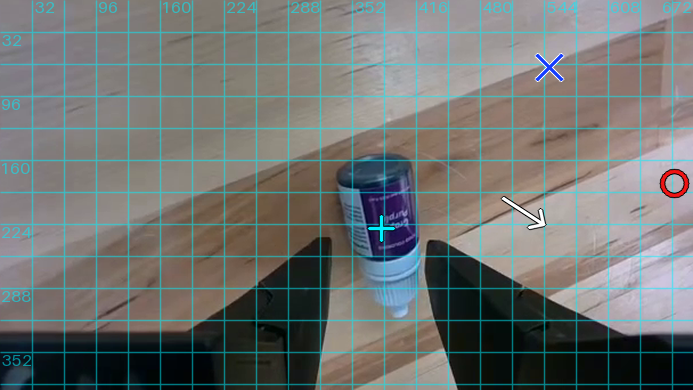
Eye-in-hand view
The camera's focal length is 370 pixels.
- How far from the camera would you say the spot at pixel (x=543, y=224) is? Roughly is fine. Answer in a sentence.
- The depth is 5 inches.
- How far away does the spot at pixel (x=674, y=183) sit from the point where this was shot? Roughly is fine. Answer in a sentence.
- The spot at pixel (x=674, y=183) sits about 5 inches away.
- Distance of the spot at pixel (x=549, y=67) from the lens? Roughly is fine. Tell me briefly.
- Somewhere near 4 inches.
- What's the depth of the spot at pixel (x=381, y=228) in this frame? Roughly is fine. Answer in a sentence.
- That's 4 inches.
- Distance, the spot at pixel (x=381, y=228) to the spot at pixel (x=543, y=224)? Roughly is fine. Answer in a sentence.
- The distance is about 3 inches.
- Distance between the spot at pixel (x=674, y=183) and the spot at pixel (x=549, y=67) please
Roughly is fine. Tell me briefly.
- approx 3 inches
